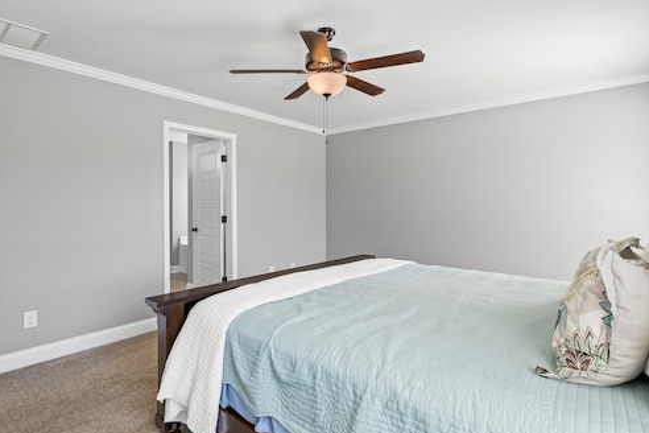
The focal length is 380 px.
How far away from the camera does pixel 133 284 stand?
3.59 metres

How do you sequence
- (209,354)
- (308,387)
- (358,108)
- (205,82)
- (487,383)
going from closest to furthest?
(487,383)
(308,387)
(209,354)
(205,82)
(358,108)

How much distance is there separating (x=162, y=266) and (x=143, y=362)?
1.04 meters

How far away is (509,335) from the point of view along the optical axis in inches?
61.9

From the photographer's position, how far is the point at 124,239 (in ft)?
11.5

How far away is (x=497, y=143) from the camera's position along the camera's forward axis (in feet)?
14.1

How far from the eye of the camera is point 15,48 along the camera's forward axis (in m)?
2.73

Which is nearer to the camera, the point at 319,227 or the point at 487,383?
the point at 487,383

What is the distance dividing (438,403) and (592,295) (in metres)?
0.60

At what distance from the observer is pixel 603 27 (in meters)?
2.56

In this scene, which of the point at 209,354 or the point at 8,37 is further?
the point at 8,37

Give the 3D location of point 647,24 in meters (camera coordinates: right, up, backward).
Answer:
(2.15, 1.28, -2.53)

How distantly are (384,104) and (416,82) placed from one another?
0.78 meters

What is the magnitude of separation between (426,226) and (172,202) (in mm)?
4370

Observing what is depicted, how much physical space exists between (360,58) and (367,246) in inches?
118

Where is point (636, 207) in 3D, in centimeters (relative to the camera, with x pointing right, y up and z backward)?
(289, 9, -362)

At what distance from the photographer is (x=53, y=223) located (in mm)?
3054

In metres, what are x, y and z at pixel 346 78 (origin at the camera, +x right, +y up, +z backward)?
(0.14, 0.94, -2.54)

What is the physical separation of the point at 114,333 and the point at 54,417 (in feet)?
4.09

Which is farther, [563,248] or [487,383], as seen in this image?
[563,248]

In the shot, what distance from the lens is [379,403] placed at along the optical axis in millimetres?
1262

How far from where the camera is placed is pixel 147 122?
3643mm

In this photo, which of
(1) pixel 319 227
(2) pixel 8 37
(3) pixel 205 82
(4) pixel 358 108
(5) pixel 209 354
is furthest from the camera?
(1) pixel 319 227
